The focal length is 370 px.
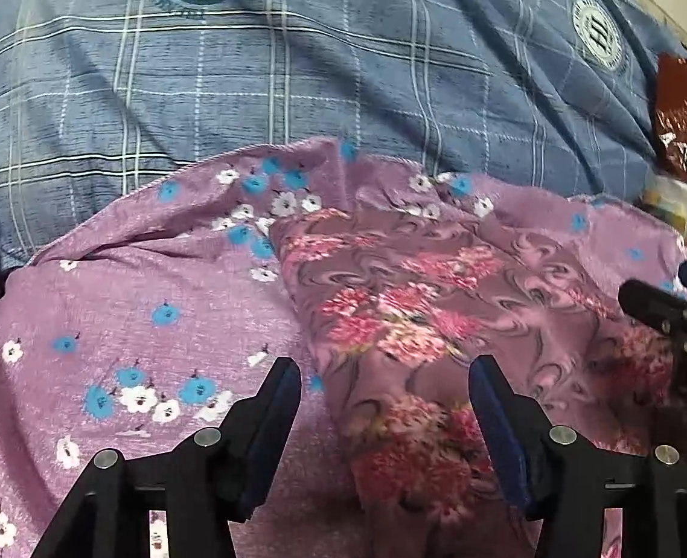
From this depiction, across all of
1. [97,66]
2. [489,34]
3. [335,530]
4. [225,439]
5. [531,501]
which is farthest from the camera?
[489,34]

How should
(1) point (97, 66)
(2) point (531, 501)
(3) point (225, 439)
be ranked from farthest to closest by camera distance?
(1) point (97, 66) → (3) point (225, 439) → (2) point (531, 501)

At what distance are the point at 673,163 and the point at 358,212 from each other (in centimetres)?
59.1

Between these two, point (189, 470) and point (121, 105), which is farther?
point (121, 105)

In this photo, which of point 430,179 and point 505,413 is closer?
point 505,413

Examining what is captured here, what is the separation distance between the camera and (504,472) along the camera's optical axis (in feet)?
0.24

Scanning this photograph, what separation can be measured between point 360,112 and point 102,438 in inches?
13.62

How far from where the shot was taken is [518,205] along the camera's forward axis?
369mm

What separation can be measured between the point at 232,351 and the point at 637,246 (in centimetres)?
49.0

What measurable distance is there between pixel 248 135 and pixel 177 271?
13.8cm

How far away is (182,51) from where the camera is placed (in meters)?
0.29

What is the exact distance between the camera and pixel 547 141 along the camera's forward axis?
0.43 metres

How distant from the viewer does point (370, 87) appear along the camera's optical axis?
13.30 inches

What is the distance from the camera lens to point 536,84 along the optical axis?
406mm

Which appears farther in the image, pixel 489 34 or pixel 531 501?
pixel 489 34

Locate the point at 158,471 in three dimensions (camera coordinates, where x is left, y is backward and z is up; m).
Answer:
(0.044, -0.072, -0.044)

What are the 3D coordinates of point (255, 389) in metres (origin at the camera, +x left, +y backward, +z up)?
(0.054, -0.222, -0.067)

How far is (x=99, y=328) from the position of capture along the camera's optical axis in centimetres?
24.7

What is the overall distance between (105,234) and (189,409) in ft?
0.65

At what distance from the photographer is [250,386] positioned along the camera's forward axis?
0.22 metres

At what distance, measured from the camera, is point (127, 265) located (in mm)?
305

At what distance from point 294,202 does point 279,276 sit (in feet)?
0.26

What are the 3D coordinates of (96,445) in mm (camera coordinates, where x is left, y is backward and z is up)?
(144, -169, -94)
